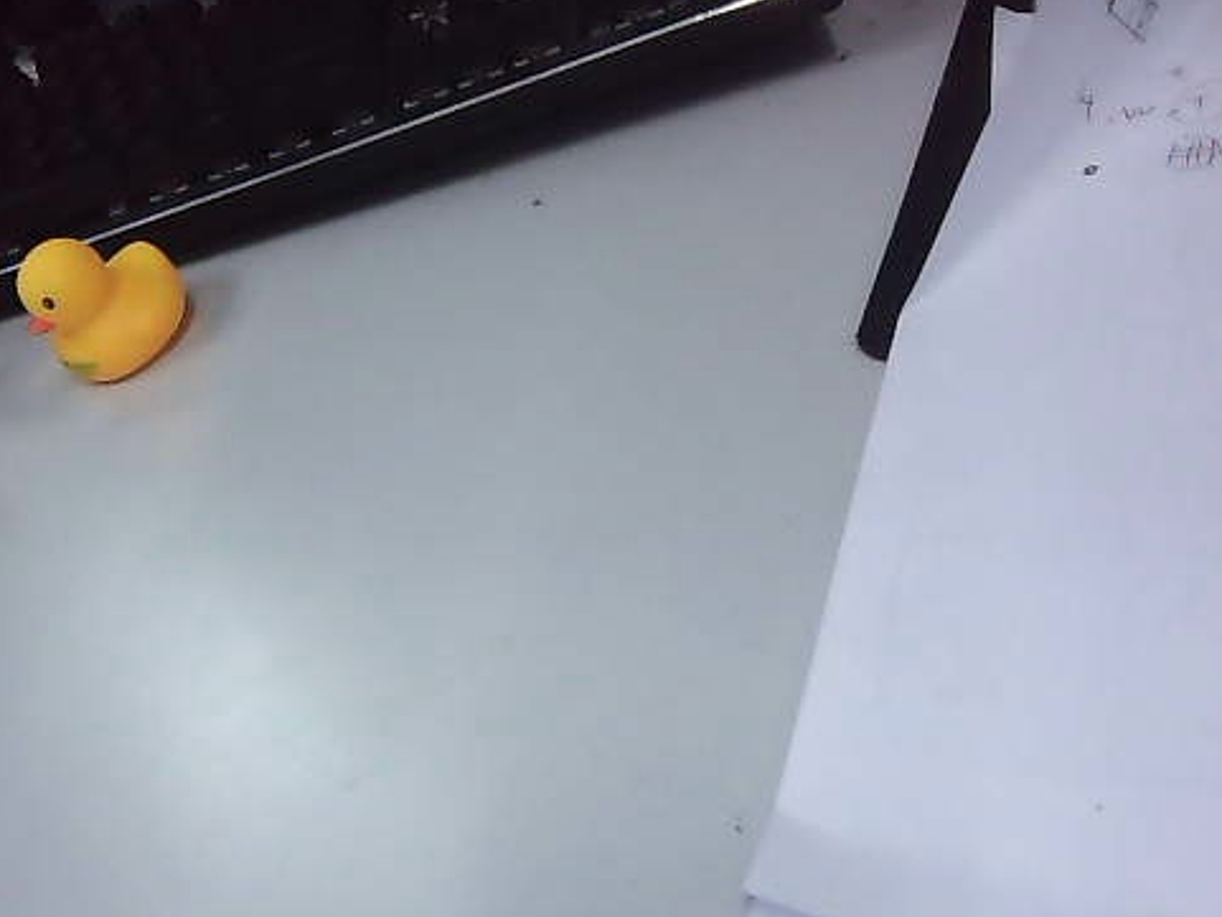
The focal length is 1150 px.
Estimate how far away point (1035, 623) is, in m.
0.20
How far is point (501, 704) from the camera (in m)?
0.24
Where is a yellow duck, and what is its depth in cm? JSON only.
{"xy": [107, 301], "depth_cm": 36.2}
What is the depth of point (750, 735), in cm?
21.1
